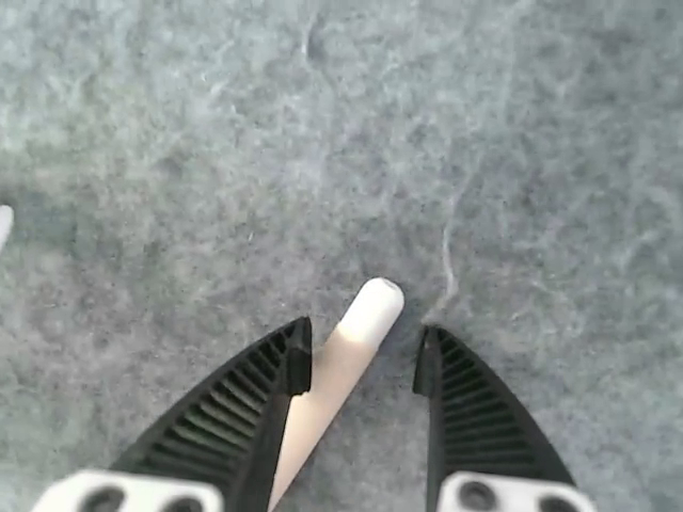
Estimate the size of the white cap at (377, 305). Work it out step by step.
True size ≈ 1.9 cm
Edges: (354, 341), (392, 283)
Size in the image = √((392 - 354)² + (341 - 283)²) = 69 px
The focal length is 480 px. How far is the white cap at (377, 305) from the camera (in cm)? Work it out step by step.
Distance = focal length × true size / size in the image = 480 × 1.9 / 69 = 13.2 cm
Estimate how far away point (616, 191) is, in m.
0.119
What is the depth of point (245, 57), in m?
0.141
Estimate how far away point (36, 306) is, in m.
0.164
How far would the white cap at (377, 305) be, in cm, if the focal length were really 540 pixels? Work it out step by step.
Distance = focal length × true size / size in the image = 540 × 1.9 / 69 = 14.9 cm
